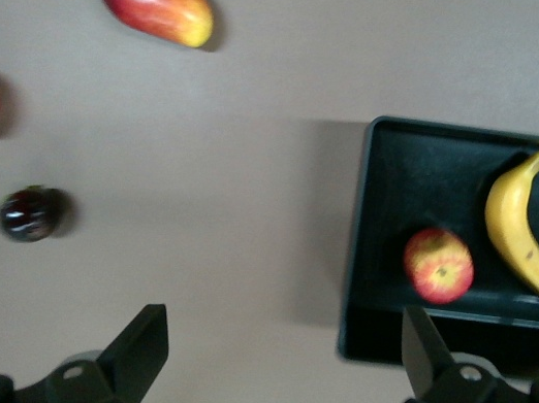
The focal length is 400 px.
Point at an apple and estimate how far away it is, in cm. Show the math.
Pixel: (440, 266)
Edges: (420, 230), (457, 298)
Size in pixels = √((457 - 420)² + (298 - 230)²) = 77 px
Real size ≈ 7.8 cm
Distance from the camera = focal length · real size / size in pixels = 400 · 7.8 / 77 = 40.5 cm
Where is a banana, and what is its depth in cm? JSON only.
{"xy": [524, 239], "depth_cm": 43.0}
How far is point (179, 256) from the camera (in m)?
0.484
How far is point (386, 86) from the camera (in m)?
0.442
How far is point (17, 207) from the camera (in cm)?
43.2
